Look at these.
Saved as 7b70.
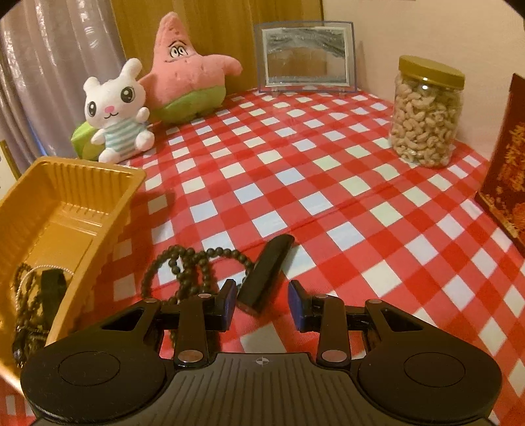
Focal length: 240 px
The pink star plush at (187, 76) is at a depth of 0.37 m.
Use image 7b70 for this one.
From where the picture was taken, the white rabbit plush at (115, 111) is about 0.33 m away.
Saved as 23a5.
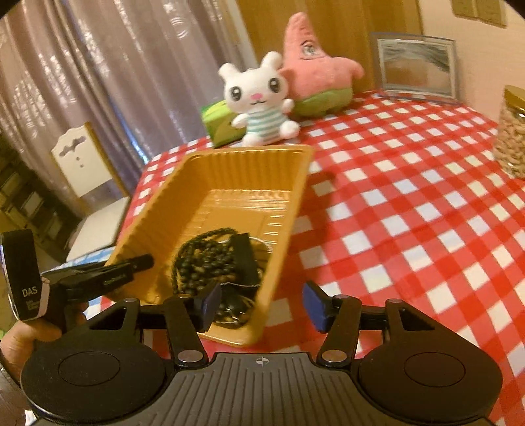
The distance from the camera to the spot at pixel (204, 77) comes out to 1.17 m.
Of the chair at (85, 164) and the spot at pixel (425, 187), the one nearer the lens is the spot at pixel (425, 187).
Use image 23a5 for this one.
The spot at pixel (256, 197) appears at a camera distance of 0.36 m.
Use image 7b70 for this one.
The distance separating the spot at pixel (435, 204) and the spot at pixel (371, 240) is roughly 0.10 m.
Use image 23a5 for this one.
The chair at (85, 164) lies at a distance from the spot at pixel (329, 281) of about 1.42 m.
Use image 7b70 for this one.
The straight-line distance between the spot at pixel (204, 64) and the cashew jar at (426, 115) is 0.39 m.
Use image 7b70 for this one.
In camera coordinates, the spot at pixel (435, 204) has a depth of 0.22 m.
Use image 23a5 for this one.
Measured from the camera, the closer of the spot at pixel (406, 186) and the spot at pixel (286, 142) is the spot at pixel (406, 186).
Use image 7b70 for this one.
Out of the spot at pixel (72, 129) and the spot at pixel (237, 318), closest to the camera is the spot at pixel (237, 318).
